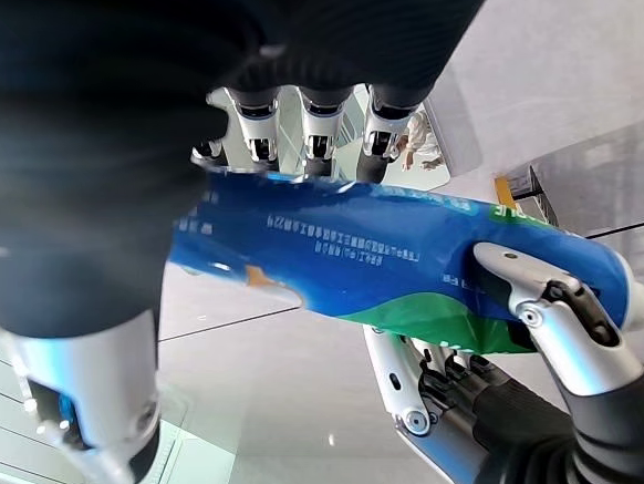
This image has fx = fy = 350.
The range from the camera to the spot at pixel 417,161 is 57.7 cm.
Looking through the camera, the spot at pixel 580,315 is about 10.9 cm away.
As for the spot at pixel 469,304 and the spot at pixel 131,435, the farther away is the spot at pixel 469,304.
